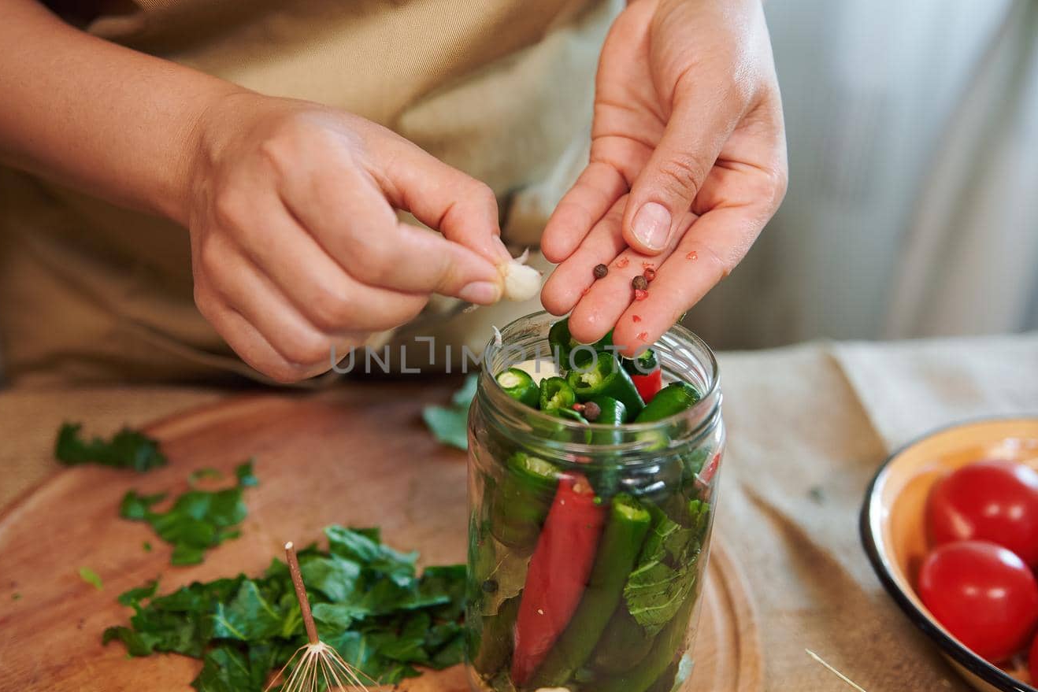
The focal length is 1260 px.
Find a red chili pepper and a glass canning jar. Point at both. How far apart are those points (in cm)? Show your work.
Red chili pepper: pixel (557, 573), depth ≈ 38.7 cm
Glass canning jar: pixel (587, 554), depth ≈ 38.3 cm
Difference across the image ≈ 1.1 cm
Depth difference = 38.7 − 38.3 = 0.4 cm
Straight-line distance = √(difference across the image² + depth difference²) = √(1.1² + 0.4²) = 1.2 cm
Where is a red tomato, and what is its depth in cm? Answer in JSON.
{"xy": [998, 509], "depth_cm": 48.8}
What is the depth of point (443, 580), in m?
0.480
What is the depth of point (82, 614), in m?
0.468
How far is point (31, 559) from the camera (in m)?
0.493
